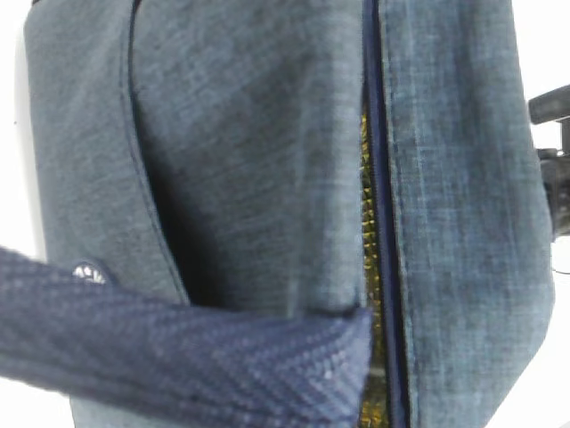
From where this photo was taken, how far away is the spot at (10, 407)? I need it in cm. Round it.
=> About 28 centimetres
